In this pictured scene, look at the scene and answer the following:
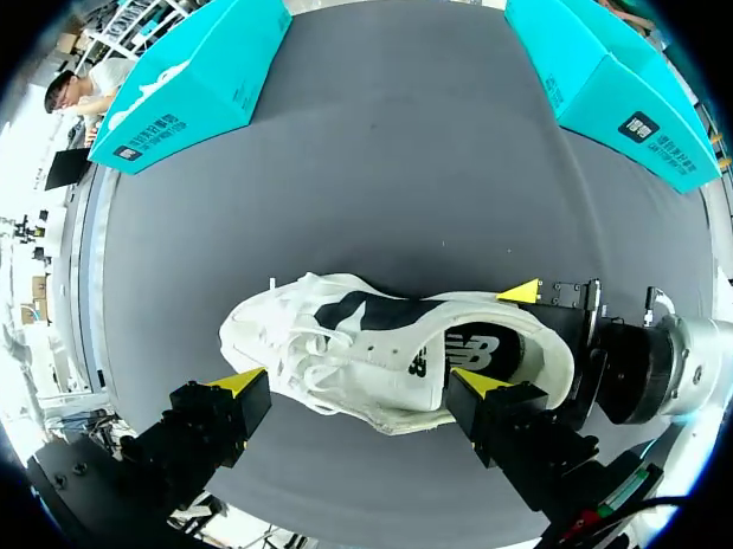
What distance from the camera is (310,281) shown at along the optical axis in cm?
20.0

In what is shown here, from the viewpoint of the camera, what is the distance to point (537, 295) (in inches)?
6.56

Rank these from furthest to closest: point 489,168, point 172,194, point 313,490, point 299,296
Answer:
point 172,194 → point 313,490 → point 489,168 → point 299,296

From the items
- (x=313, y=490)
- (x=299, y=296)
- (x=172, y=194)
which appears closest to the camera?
(x=299, y=296)

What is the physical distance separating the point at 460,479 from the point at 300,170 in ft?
1.32

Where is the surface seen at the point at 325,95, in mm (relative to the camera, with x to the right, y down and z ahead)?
(-50, -224, 250)

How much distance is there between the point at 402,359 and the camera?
0.433 ft

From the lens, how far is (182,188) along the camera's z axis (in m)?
0.29

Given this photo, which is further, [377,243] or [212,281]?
[212,281]

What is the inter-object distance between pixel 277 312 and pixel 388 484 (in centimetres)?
24.3

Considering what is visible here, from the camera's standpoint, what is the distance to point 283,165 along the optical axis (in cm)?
25.6

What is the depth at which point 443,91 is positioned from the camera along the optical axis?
0.22m

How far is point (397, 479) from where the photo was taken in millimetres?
218

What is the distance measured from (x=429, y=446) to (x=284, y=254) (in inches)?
10.11

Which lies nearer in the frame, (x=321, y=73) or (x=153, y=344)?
(x=321, y=73)

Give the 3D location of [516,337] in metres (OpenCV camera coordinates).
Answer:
(0.122, 0.051, 0.172)

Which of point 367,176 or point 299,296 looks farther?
point 367,176

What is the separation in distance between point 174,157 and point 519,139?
509mm

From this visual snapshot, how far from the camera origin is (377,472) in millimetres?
223

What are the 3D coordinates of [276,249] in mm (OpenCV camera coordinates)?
(-95, -27, 252)

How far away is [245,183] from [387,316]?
236 mm

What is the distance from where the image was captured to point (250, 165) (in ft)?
0.87

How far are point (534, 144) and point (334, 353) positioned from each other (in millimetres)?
289
